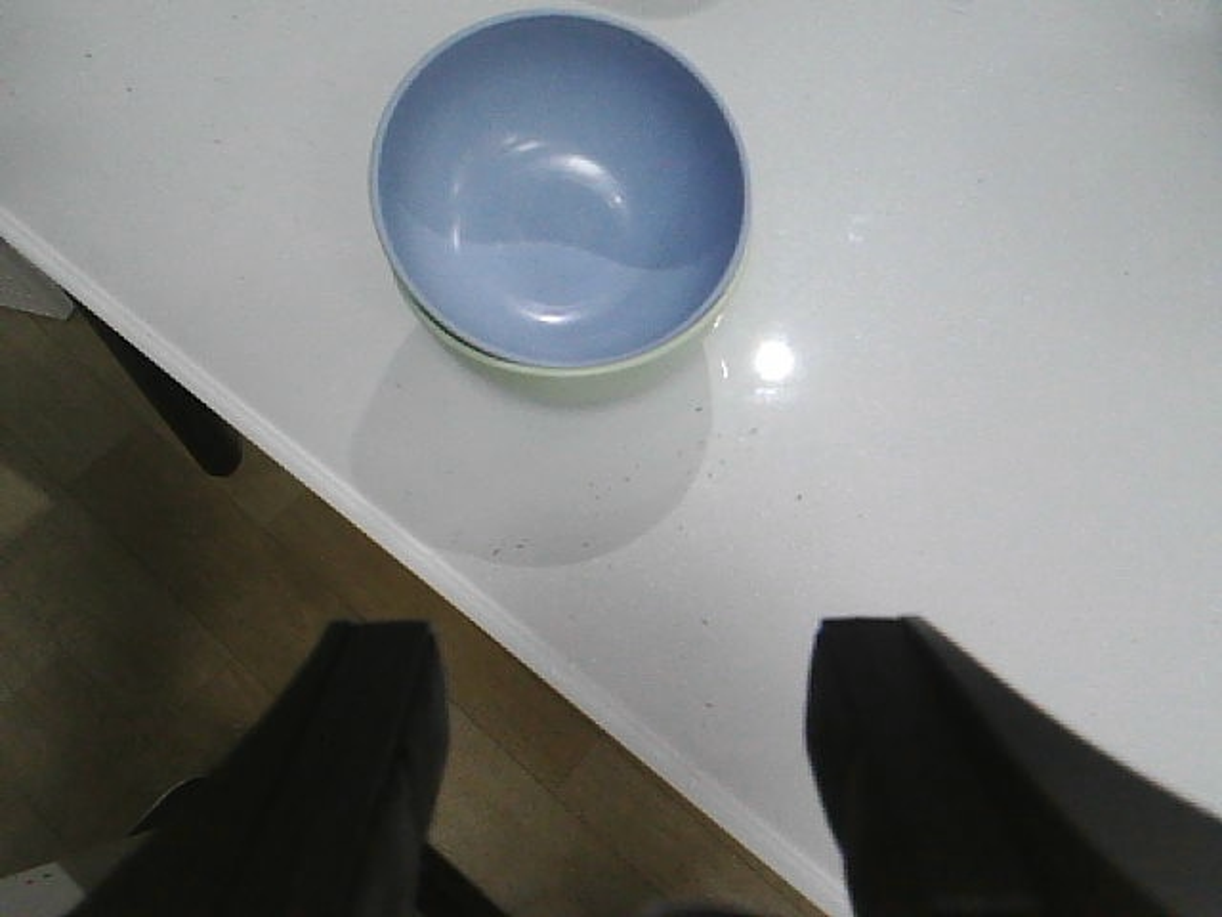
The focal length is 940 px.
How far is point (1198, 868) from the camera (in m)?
0.068
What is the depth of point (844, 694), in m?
0.098
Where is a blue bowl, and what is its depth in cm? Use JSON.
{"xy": [558, 176], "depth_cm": 39.1}
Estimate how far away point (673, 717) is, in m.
0.318
